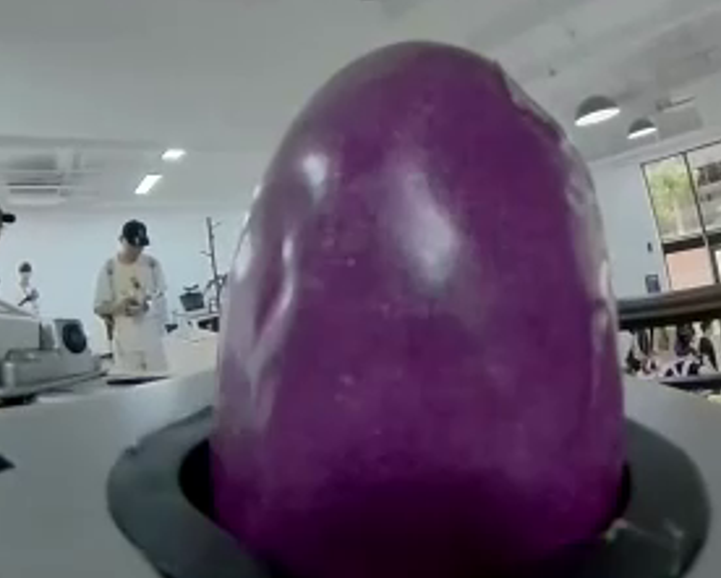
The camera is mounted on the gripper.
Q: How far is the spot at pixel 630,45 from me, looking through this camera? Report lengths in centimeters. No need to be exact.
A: about 390 centimeters
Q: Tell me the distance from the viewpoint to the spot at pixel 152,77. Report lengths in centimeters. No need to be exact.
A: about 227 centimeters
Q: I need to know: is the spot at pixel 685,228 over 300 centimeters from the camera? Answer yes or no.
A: yes
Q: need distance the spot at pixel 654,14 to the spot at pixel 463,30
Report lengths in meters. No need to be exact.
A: about 2.72 meters
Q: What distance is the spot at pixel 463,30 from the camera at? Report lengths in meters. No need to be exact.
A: about 3.93 meters
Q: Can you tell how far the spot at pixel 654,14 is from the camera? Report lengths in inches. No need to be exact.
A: about 135 inches
